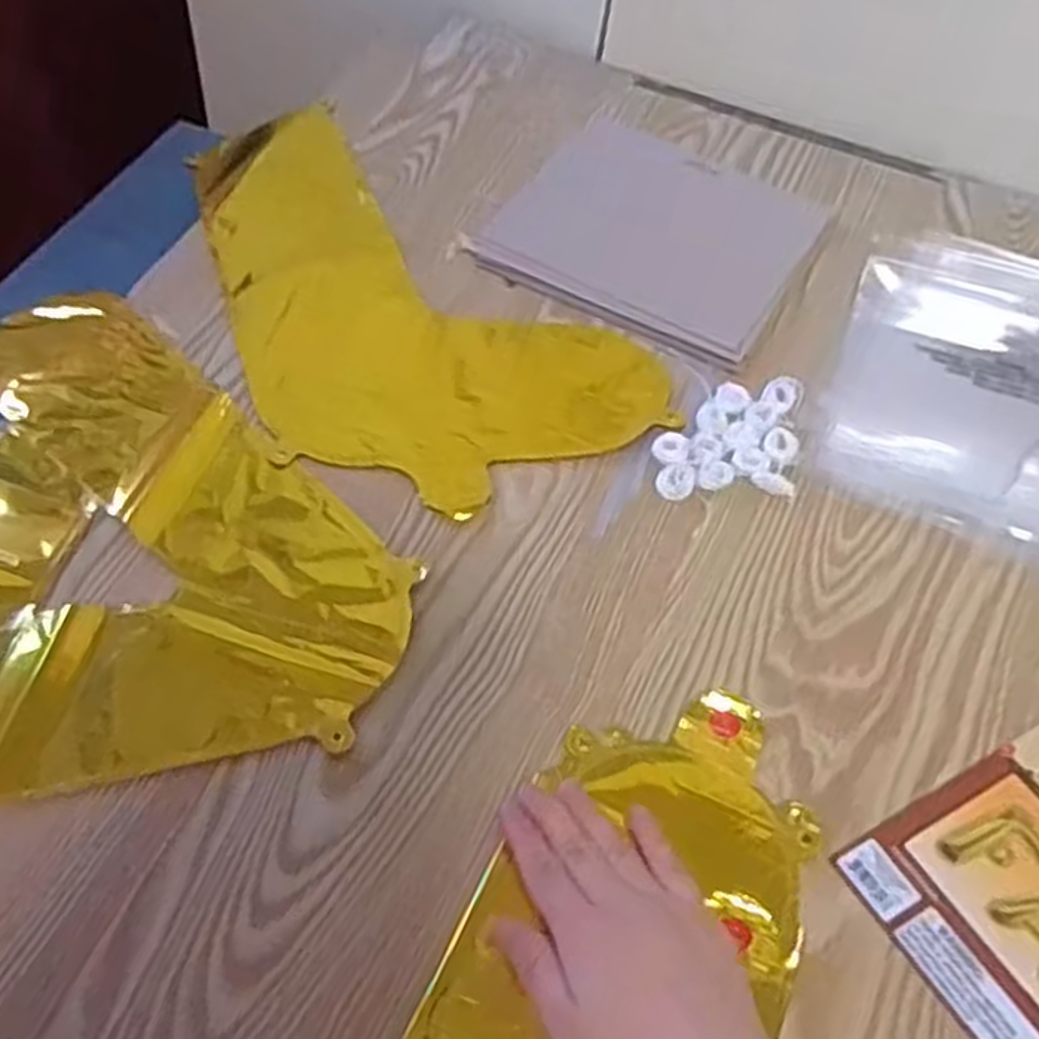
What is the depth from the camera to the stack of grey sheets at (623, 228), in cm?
67.8
